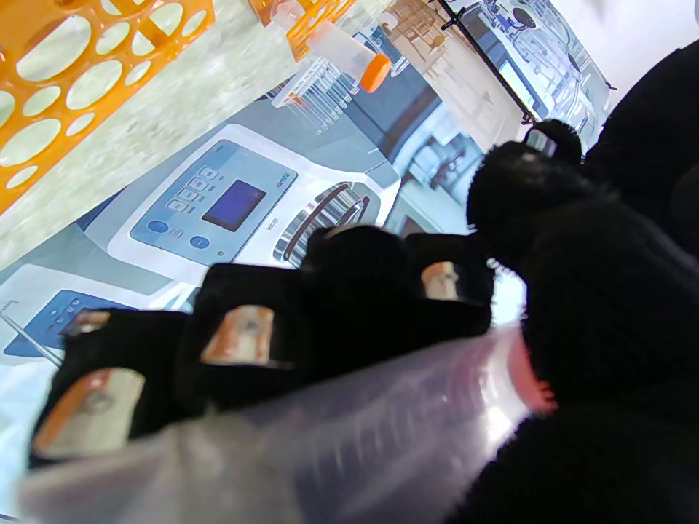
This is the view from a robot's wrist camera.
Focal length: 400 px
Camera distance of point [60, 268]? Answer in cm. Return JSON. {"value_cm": 52.9}
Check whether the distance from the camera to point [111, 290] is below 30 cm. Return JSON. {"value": false}
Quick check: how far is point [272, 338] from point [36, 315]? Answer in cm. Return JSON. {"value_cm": 57.9}
